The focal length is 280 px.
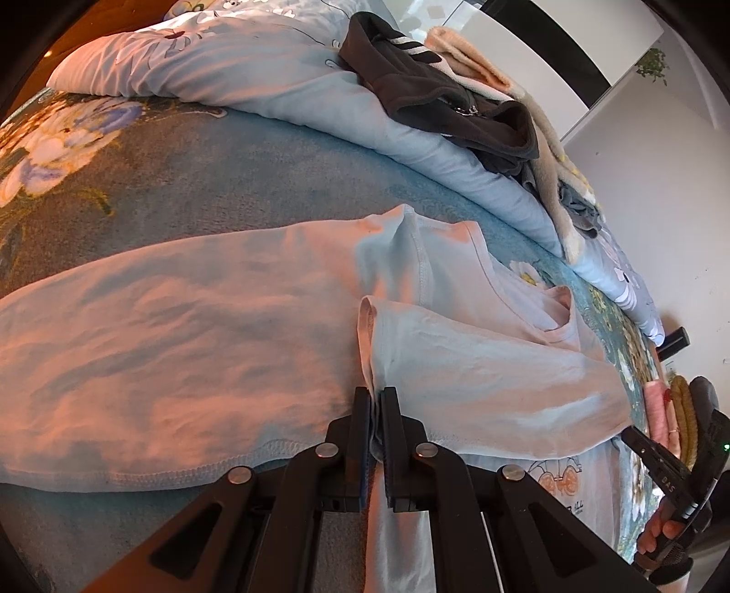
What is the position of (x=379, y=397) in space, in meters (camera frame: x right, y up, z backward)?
(0.004, -0.032, -0.112)

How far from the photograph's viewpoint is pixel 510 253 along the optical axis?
28.3 centimetres

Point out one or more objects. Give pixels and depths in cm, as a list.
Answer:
- pale blue shirt (192, 347): 10.5 cm

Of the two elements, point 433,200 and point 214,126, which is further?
point 433,200

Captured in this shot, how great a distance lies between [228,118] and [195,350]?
226mm

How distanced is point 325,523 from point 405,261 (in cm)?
15.2

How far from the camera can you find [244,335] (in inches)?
4.61

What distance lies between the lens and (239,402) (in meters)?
0.102

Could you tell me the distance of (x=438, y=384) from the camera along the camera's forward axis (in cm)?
14.5

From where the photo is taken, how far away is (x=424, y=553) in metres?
0.097

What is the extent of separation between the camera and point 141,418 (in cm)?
8.0

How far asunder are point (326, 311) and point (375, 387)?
0.046m

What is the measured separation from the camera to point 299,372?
12.0cm

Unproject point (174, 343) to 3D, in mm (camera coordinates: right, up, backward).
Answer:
(-86, -10, -102)

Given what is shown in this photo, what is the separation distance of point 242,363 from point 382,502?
0.281 feet

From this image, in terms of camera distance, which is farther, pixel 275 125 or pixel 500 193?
pixel 500 193

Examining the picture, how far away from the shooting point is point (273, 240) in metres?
0.148
